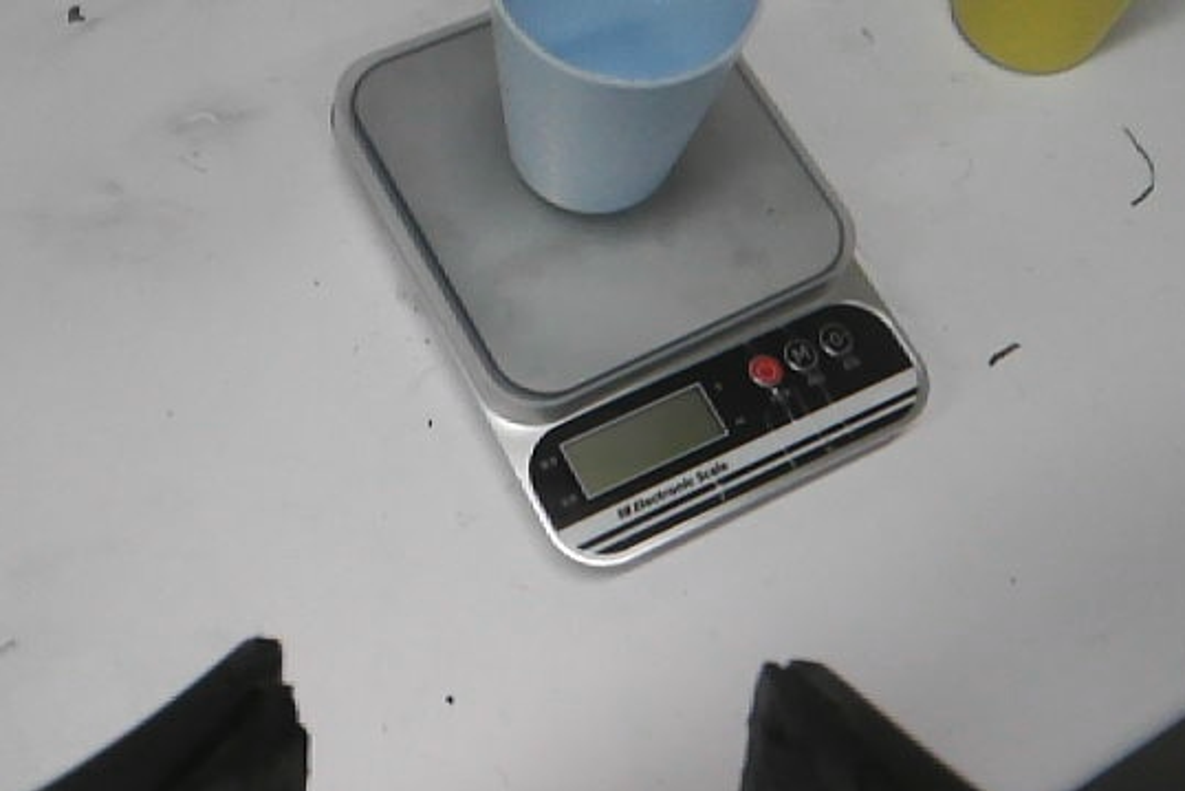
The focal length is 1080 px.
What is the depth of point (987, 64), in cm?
44.8
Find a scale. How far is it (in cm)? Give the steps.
Location: (675, 358)
Edges: (450, 341), (805, 154)
Size in pixels = sqrt((805 - 450)^2 + (341 - 154)^2) = 401 px
Physical size: about 14.3 cm
Depth = focal length * physical size / size in pixels = 1080 * 14.3 / 401 = 38.5 cm
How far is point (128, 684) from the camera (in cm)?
33.8
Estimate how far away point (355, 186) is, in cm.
40.4
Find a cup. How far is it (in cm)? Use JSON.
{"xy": [613, 82], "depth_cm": 28.4}
